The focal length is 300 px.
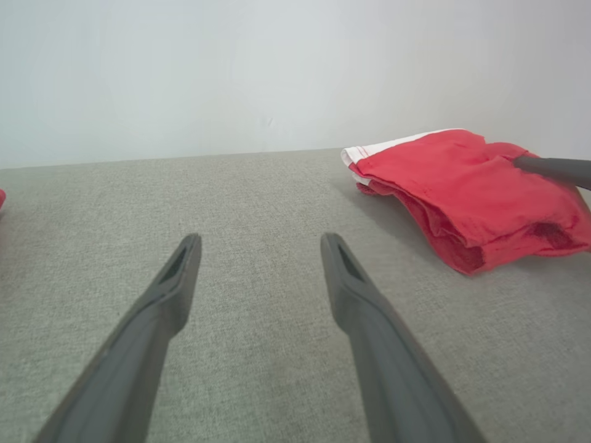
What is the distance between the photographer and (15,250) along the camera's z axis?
191 mm

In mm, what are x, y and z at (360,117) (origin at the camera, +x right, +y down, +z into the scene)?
(133, -212, 641)

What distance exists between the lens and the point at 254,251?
0.736ft

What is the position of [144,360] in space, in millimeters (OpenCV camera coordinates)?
(-31, 30, 59)

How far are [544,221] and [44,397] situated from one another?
33.8 centimetres

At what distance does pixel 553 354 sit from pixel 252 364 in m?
0.190

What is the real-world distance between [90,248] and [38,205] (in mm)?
95

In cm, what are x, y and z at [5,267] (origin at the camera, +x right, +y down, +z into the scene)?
(-19.4, 3.1, 17.6)

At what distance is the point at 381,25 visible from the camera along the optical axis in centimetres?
56.4

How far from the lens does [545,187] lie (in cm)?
26.3

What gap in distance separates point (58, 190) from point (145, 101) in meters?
0.262

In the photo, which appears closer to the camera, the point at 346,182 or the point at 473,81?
the point at 346,182

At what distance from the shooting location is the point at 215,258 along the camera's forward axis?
211 mm

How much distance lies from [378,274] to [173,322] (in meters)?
0.177

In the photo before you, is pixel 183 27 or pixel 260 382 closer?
pixel 260 382

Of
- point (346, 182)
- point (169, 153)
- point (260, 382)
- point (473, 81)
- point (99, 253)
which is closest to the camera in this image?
point (260, 382)

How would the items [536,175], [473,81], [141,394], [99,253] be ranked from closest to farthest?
[141,394]
[99,253]
[536,175]
[473,81]

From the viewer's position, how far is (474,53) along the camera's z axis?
0.668m

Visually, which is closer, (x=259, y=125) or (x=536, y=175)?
(x=536, y=175)

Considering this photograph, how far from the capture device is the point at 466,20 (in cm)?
62.2

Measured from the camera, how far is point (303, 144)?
62.2 cm

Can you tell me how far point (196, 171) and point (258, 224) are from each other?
5.24 inches

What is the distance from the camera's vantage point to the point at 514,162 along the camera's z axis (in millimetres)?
294
